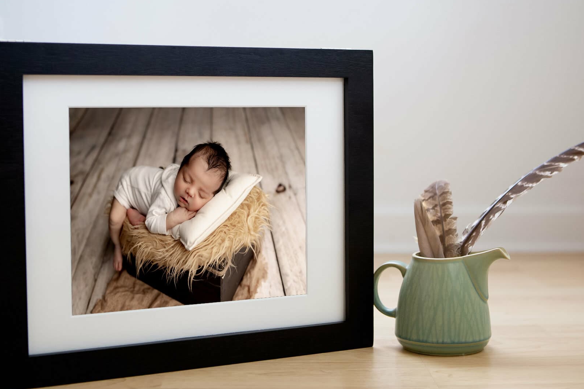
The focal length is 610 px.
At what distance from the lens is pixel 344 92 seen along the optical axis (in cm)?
73

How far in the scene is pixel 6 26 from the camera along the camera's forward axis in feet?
4.57

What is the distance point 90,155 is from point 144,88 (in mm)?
93

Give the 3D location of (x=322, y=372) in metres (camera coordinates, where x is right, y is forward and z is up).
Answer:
(0.03, 0.68, -0.20)

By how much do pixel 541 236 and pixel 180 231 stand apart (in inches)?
41.6

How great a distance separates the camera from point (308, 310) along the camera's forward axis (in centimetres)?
73

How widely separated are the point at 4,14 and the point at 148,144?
3.01 ft

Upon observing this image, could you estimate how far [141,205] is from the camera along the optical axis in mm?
712

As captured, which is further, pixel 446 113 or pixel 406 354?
pixel 446 113

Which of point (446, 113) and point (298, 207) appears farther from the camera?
point (446, 113)

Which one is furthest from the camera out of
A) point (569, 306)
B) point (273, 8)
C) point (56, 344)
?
point (273, 8)

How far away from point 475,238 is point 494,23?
2.89ft

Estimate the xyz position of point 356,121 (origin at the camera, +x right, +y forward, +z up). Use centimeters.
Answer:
(8, 73, 9)

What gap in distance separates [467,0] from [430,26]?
10cm

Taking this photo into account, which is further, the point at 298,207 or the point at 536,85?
the point at 536,85

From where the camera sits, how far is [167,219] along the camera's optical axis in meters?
0.70

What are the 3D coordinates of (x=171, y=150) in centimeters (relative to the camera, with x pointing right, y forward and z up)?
(-14, 73, 5)

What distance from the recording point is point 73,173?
64cm

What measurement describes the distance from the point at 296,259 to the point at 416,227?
0.16m

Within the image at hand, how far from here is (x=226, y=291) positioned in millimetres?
696

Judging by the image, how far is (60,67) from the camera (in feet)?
2.03

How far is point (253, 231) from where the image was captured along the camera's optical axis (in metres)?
0.72

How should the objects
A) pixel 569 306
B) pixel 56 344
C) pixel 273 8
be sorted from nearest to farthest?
pixel 56 344
pixel 569 306
pixel 273 8
